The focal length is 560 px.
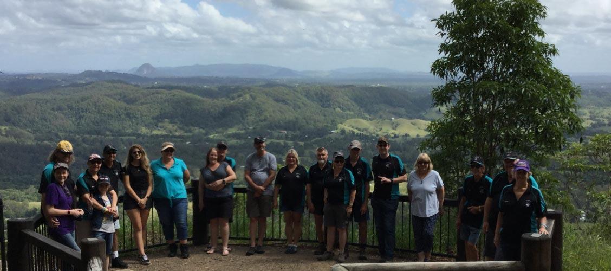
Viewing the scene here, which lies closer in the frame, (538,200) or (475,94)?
(538,200)

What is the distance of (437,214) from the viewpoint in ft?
20.7

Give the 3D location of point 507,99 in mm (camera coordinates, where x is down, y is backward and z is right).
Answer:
(-595, -9328, 3342)

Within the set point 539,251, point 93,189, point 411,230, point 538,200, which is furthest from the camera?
point 411,230

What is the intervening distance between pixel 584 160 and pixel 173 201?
1181 cm

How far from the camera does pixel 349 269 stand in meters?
3.58

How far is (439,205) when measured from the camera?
6.34 meters

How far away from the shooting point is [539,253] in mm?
3691

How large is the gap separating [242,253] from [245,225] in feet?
3.22

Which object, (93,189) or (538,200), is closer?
(538,200)

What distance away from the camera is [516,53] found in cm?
920

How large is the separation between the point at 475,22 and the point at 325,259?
480cm

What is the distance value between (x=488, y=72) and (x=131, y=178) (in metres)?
6.20

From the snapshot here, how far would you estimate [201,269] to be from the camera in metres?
6.54

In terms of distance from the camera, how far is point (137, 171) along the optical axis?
6.44 metres

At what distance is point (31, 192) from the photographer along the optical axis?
2972 inches

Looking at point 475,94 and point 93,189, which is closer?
point 93,189

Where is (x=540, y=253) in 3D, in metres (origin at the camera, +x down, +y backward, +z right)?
(0.77, -3.69, 1.54)

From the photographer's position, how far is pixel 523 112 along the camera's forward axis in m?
9.12

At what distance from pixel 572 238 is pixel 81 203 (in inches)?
224

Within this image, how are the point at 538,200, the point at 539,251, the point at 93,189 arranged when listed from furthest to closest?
1. the point at 93,189
2. the point at 538,200
3. the point at 539,251

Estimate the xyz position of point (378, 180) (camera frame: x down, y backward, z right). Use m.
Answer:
(0.52, -6.55, 0.84)

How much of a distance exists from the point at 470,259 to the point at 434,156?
4705mm
